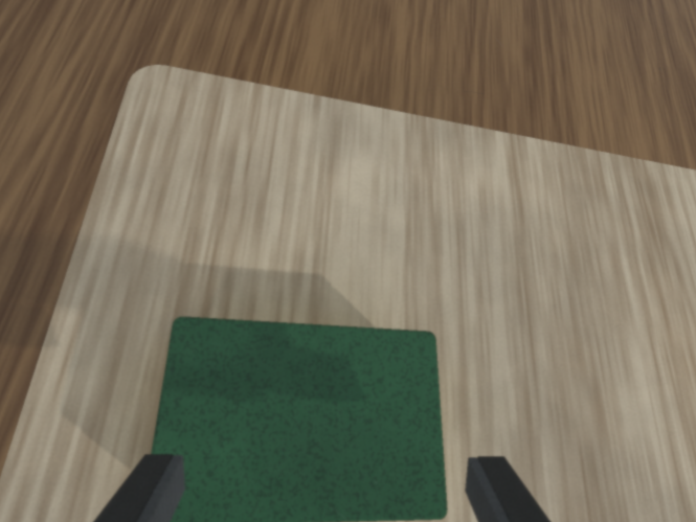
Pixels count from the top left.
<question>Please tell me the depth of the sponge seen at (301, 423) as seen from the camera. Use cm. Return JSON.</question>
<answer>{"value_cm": 12.7}</answer>
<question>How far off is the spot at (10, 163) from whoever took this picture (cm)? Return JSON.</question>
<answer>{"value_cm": 17.2}</answer>
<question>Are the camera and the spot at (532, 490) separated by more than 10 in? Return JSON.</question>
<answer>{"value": false}</answer>
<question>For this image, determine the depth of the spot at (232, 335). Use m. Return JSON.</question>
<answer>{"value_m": 0.131}</answer>
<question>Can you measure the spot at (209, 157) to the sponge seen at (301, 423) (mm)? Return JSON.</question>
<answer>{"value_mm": 129}</answer>
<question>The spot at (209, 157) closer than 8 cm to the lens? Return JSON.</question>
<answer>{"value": false}</answer>
